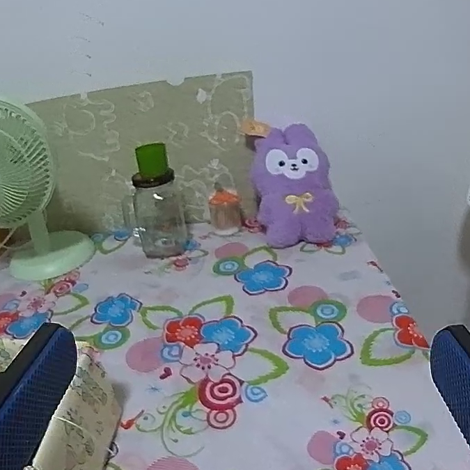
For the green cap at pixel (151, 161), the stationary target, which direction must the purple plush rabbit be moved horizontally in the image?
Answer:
left
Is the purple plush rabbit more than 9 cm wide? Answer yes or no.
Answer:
yes
